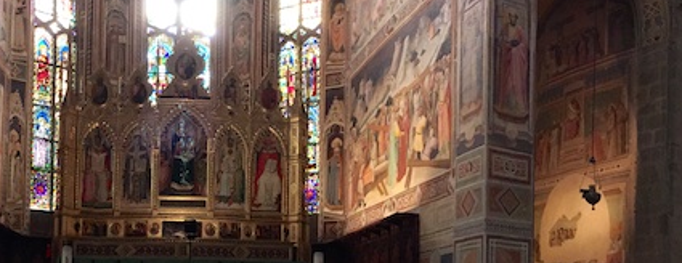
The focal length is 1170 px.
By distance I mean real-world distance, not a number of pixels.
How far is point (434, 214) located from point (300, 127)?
765cm

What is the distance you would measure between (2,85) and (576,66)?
486 inches

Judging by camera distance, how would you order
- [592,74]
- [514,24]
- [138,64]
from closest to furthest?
[514,24] < [592,74] < [138,64]

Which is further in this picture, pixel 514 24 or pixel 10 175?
pixel 10 175

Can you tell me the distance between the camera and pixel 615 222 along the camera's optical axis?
22.4 meters

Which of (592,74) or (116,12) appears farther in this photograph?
(116,12)

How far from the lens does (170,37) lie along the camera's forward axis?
2895 cm

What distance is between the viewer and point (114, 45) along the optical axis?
1124 inches

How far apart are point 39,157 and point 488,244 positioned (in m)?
14.0

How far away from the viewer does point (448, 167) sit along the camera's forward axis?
18.4m

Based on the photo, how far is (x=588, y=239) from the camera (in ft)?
76.1

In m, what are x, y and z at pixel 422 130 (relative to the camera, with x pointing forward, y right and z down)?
(20.11, 1.36, -0.02)

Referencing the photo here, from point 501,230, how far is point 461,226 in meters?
0.71

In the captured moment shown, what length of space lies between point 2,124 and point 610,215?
12.9m

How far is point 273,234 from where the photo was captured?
1019 inches

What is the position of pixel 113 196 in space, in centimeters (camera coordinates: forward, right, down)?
(2524, -499, 143)

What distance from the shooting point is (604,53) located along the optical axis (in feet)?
76.4

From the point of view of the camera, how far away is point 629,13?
22.5 meters

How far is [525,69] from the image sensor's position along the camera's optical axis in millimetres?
17908

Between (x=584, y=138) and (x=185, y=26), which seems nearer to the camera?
(x=584, y=138)

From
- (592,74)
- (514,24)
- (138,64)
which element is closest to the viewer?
(514,24)

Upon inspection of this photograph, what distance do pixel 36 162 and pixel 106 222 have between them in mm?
2990

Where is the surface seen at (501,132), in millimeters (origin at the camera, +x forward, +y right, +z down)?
(17367, 2300, 8)
